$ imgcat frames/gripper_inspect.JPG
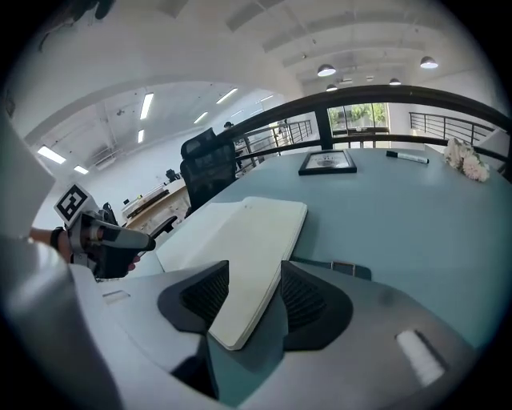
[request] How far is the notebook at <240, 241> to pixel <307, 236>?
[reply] about 93 mm
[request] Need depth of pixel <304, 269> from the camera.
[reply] about 70 mm
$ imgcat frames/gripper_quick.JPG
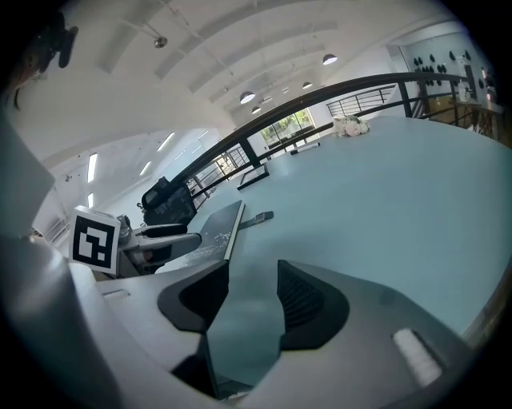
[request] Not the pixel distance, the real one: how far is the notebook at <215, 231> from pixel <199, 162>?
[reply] about 737 mm
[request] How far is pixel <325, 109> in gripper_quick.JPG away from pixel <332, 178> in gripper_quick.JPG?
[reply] about 6447 mm
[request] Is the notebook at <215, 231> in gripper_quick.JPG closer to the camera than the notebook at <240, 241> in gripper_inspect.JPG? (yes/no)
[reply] no
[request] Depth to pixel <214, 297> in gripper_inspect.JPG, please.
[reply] about 72 mm
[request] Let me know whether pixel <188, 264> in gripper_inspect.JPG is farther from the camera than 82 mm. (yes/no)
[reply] yes
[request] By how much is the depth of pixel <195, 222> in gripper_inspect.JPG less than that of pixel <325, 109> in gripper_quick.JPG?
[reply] 3891 mm
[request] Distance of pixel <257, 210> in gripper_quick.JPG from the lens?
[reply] about 301 mm
